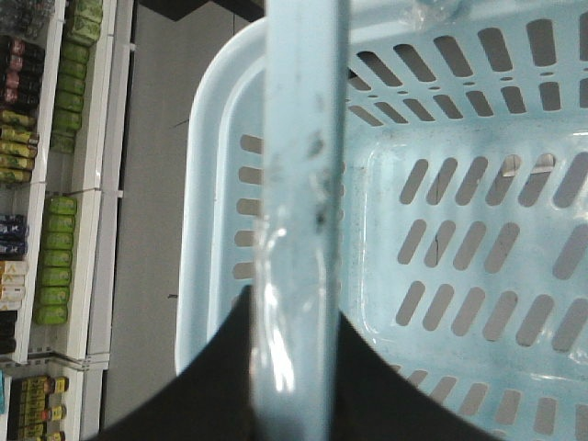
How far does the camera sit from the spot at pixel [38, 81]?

96.1 in, roughly.

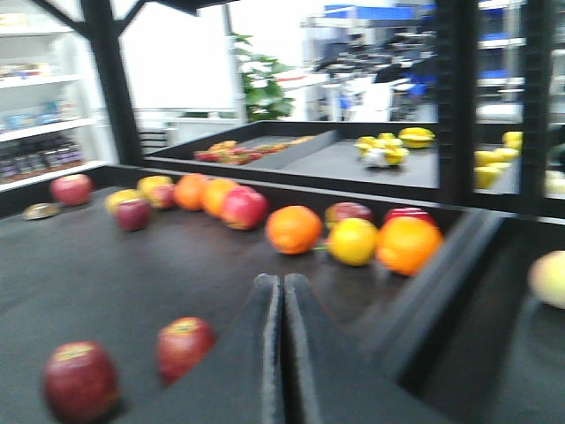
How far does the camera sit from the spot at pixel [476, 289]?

23.9 in, roughly.

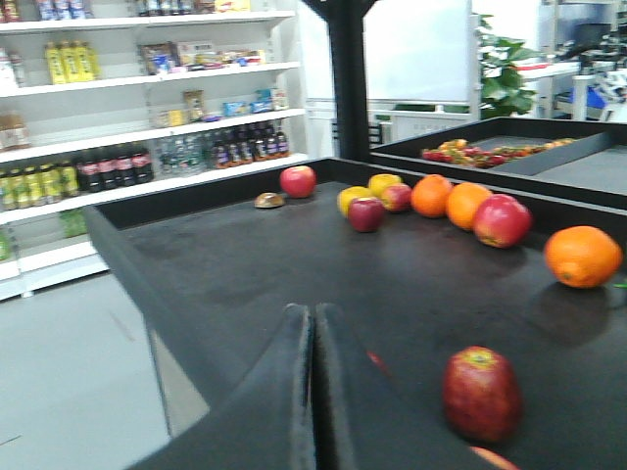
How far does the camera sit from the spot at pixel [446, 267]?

32.7 in, roughly.

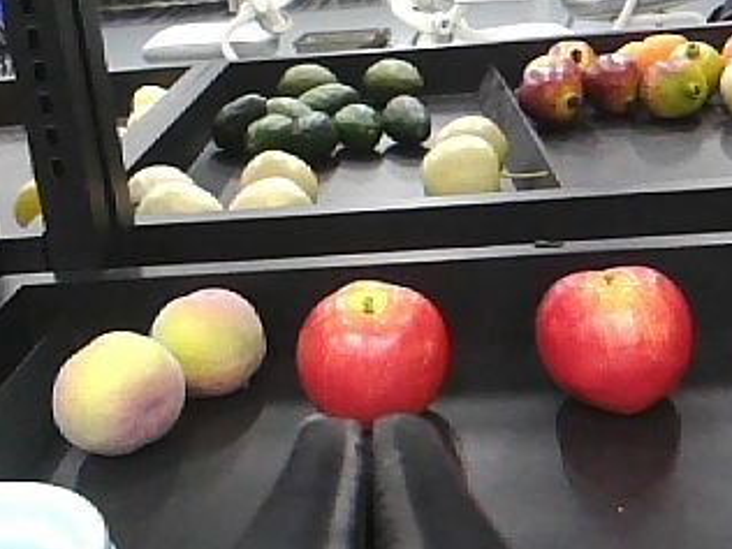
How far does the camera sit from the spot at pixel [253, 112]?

54.2 in, roughly.

